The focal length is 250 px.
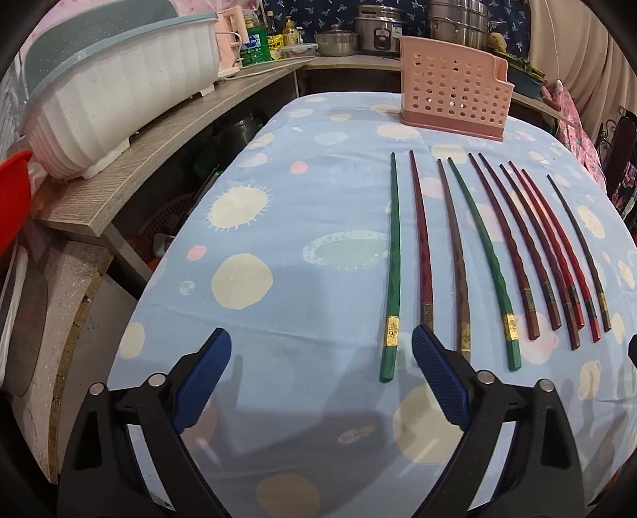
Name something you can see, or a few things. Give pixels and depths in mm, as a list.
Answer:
- wooden shelf [159,159]: 218 mm
- bench [279,223]: 205 mm
- dark red chopstick [424,248]: 172 mm

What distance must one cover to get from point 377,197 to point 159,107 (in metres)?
0.367

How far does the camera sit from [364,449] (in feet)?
0.325

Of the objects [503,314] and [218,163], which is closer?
[503,314]

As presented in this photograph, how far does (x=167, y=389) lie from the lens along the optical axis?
6.2 cm

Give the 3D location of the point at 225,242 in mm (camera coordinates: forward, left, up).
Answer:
(199, 80, 13)

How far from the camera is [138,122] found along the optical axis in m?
0.249

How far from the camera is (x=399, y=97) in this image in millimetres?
423

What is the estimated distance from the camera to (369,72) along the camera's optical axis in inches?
26.56

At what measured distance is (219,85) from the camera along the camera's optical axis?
0.432 meters

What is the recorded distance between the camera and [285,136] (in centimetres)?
31.4

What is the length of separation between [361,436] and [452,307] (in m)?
0.098

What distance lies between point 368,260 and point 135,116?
371 millimetres

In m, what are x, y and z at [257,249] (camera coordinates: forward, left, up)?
(0.191, 0.049, 0.007)

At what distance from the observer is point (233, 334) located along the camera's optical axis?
0.486 feet

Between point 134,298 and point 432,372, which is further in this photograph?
point 134,298

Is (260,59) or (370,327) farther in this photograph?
(260,59)

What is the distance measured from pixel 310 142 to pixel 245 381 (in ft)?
0.927
